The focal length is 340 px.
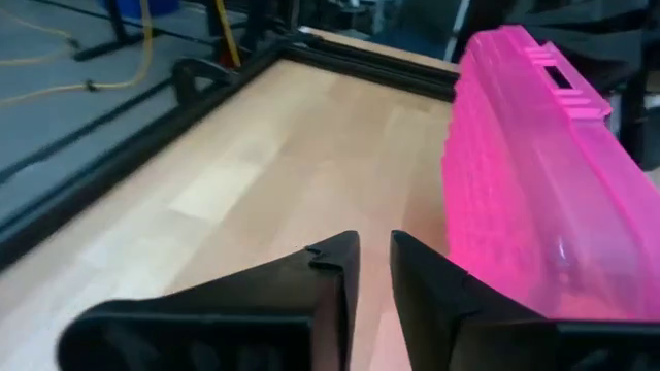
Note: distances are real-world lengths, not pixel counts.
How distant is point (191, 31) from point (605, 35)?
122.99 inches

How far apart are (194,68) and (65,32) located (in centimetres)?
288.4

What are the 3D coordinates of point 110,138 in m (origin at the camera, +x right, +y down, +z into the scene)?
(-1.087, -0.246, 1.619)

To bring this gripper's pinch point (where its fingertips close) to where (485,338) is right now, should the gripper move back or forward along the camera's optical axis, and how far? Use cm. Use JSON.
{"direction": "back", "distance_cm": 6.2}

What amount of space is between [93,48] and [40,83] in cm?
54.1

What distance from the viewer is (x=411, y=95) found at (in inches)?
19.78

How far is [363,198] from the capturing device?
31.7cm

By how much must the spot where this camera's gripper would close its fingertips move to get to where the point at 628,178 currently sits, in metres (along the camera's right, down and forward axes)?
(0.091, -0.023, 0.004)

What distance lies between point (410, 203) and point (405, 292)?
246 mm

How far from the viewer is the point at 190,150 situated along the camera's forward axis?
1.094ft

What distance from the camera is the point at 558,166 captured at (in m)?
0.12

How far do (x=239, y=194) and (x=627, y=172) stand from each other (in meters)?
0.26

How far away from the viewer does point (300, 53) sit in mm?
529

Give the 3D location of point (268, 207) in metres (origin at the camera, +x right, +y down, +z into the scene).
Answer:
(-0.056, 0.016, 0.291)

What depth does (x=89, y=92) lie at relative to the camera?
74.71 inches

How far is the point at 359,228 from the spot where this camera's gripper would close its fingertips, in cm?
17.9

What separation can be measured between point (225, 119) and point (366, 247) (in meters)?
0.23

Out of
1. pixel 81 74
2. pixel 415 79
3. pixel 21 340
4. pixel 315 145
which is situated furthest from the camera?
pixel 81 74

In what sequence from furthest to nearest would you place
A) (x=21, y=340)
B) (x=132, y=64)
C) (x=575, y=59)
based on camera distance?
(x=132, y=64) → (x=575, y=59) → (x=21, y=340)

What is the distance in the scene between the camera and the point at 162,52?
7.943 ft

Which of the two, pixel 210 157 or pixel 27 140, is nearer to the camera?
pixel 210 157

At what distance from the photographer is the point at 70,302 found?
20.6 centimetres

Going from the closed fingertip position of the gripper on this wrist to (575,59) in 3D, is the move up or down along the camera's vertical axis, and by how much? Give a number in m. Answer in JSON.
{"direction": "up", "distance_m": 0.106}

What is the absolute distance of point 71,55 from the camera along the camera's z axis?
7.202ft

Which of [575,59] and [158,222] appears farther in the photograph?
[158,222]

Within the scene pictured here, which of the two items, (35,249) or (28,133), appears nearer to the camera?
(35,249)

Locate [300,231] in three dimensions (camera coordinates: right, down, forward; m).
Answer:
(-0.027, 0.035, 0.276)
